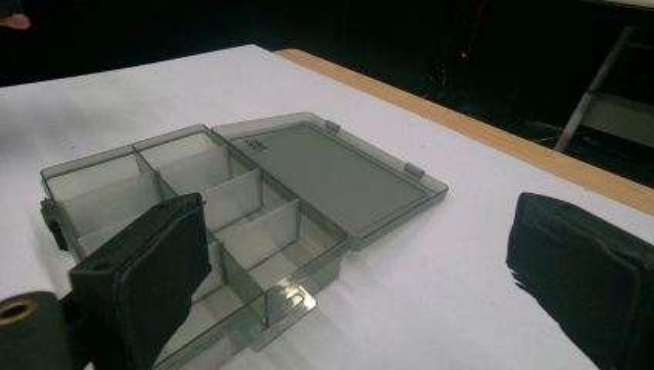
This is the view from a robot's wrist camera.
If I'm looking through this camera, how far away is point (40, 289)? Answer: 0.22 m
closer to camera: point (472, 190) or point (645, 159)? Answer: Point (472, 190)
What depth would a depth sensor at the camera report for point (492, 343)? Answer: 0.21 m
